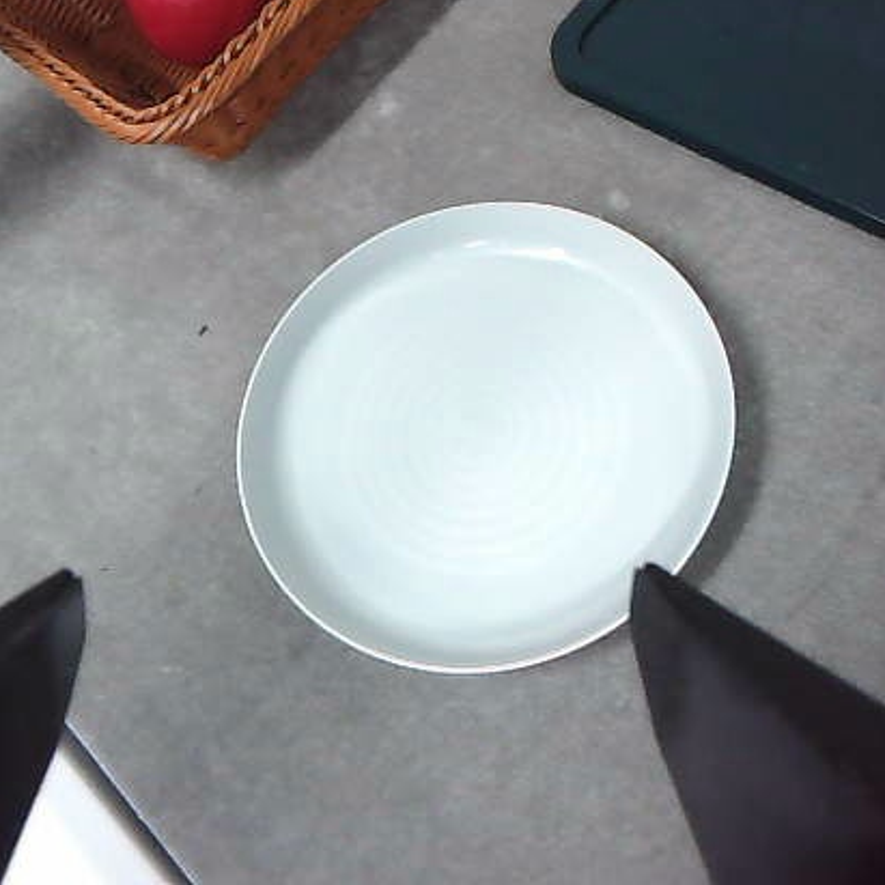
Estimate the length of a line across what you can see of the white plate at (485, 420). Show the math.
Real size ≈ 18.4 cm
Edges: (301, 605), (669, 264)
Size in pixels = sqrt((669 - 301)^2 + (605 - 264)^2) = 502 px
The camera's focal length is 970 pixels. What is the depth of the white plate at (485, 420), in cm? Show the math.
Distance from the camera = focal length * real size / size in pixels = 970 * 18.4 / 502 = 35.6 cm
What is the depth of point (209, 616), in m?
0.378
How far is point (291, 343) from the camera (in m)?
0.405
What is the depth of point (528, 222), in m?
0.390
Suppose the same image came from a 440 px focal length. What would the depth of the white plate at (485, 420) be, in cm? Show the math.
Distance from the camera = focal length * real size / size in pixels = 440 * 18.4 / 502 = 16.1 cm
